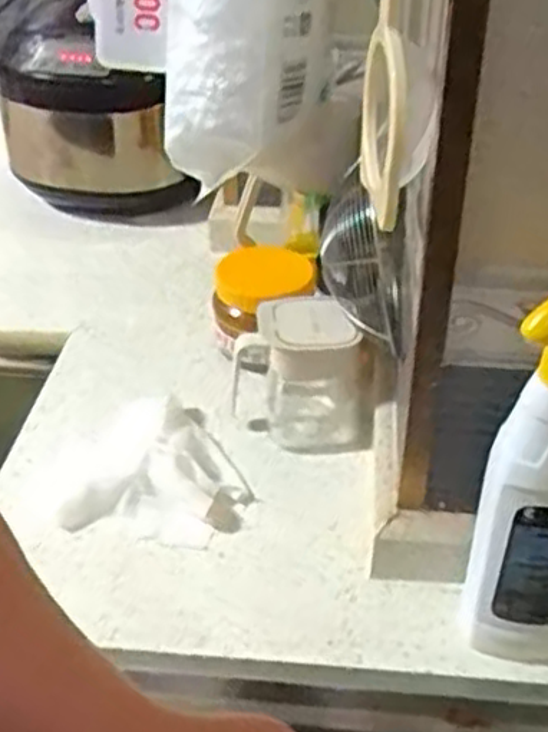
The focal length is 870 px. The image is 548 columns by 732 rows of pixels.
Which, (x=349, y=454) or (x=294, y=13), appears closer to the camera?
(x=294, y=13)

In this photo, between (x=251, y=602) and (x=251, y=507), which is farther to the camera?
(x=251, y=507)

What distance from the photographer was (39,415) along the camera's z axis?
740 mm

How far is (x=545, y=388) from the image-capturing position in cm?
45.3

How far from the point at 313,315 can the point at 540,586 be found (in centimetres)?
26.4

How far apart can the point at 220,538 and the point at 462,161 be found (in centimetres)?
33.2

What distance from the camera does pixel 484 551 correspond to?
0.525 meters

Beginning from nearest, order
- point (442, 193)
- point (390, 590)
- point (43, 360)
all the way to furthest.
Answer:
point (442, 193), point (390, 590), point (43, 360)

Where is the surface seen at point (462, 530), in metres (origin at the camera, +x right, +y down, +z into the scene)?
(0.128, 0.111, 0.594)

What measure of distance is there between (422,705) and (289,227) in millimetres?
445

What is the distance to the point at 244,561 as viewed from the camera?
2.036ft

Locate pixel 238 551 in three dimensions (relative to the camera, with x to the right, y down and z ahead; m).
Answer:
(-0.024, 0.131, 0.628)

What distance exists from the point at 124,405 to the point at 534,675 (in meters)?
0.390

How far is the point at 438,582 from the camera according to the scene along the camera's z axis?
0.607m

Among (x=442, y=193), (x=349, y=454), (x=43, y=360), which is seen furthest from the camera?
(x=43, y=360)

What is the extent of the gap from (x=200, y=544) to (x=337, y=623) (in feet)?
0.376

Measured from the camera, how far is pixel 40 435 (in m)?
0.727

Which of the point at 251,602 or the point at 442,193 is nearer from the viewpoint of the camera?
the point at 442,193

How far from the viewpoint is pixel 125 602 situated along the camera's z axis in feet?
1.909

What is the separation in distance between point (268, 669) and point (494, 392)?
0.222 m

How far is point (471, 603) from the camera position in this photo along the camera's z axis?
1.806ft

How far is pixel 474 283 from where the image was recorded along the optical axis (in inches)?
19.61

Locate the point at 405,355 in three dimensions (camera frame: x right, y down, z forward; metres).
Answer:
(0.096, -0.008, 0.633)
